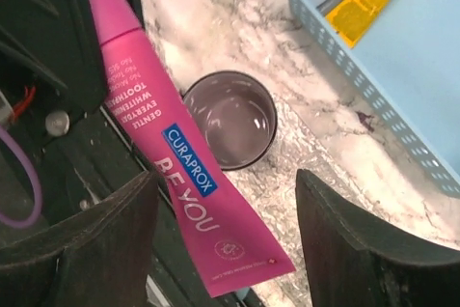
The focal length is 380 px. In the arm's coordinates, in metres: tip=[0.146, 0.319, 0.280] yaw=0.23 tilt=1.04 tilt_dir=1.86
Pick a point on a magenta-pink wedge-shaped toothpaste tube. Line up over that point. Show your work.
Magenta-pink wedge-shaped toothpaste tube: at (175, 176)
Where the gripper would land: (230, 180)
Offset right in the picture ≈ -0.020 m
Offset up in the picture ≈ 0.002 m
Picture right, in the arm's axes = (cos(yaw), sin(yaw)) = (cos(0.23), sin(0.23)) = (0.974, 0.228)
Picture up, in the arm's axes = (-sin(yaw), cos(yaw)) = (-0.228, 0.974)
Move = offset right × picture right + offset up × picture up = -0.020 × (0.974, 0.228) + 0.002 × (-0.228, 0.974) = (-0.020, -0.003) m
New position = tip + move = (0.146, 0.319) + (-0.020, -0.003) = (0.126, 0.316) m
Length of the move = √((-0.020)² + (-0.003)²) = 0.02022 m
Lined up before the move (within 0.02 m)? 0.02022 ≥ 0.02, so no
